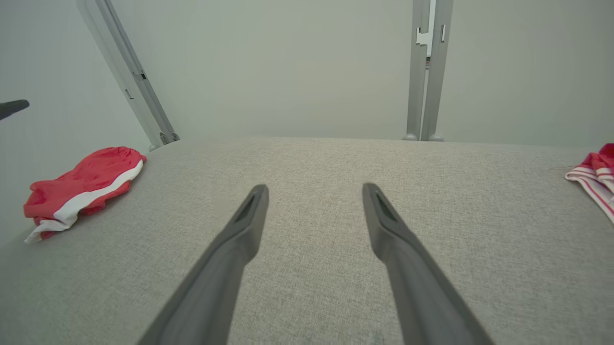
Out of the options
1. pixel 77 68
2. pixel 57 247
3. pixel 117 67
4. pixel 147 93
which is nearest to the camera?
pixel 57 247

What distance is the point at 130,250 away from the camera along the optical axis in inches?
10.54

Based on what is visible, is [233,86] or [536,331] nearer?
[536,331]

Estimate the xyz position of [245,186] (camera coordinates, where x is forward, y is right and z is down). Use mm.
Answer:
(329, -85, 20)

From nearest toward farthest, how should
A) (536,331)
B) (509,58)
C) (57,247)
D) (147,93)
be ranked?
(536,331), (57,247), (509,58), (147,93)

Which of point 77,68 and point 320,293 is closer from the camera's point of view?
point 320,293

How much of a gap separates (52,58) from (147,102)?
31.5 cm

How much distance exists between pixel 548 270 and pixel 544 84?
1.712ft

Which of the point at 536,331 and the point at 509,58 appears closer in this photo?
the point at 536,331

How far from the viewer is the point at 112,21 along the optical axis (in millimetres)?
781

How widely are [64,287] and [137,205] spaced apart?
4.93 inches

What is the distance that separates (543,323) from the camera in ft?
0.470

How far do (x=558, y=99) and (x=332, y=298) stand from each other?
65.6 cm

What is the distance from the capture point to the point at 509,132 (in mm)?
560

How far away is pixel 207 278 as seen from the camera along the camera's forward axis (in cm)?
6.4

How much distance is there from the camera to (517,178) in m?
0.258

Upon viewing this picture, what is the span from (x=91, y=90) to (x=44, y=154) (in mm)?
233

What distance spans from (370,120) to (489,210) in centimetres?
48.6

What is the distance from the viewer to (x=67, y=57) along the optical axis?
65.2cm

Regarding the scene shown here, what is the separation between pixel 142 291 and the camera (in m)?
0.222

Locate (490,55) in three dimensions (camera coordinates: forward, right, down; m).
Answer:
(0.496, 0.394, -0.250)

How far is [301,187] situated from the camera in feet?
1.004

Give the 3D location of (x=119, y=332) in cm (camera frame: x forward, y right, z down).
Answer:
(19.5, -16.1, 13.9)
